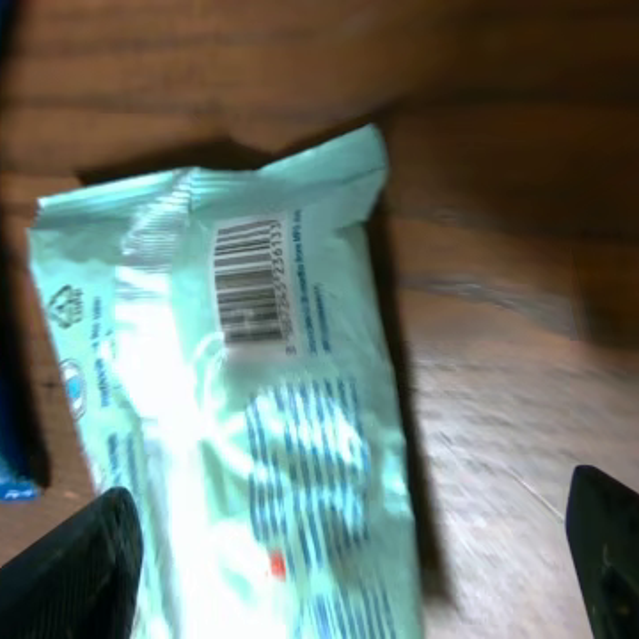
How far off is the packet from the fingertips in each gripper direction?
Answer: 20 millimetres to the left / 9 millimetres up / 22 millimetres forward
